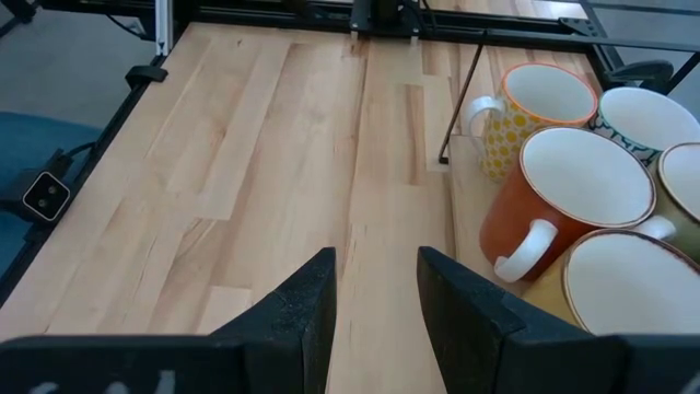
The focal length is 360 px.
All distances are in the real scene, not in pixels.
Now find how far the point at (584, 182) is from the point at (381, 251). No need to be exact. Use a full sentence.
Going straight from the point at (381, 251) to the point at (584, 182) covers 209 mm.
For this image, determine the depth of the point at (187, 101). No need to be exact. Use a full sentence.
The z-distance from the camera to the point at (187, 101) is 529 mm.
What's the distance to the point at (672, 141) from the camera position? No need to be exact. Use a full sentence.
The z-distance from the camera to the point at (672, 141) is 301 mm.
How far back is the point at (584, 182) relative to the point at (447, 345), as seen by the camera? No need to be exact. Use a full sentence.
The offset in depth of the point at (584, 182) relative to the point at (447, 345) is 172 mm.
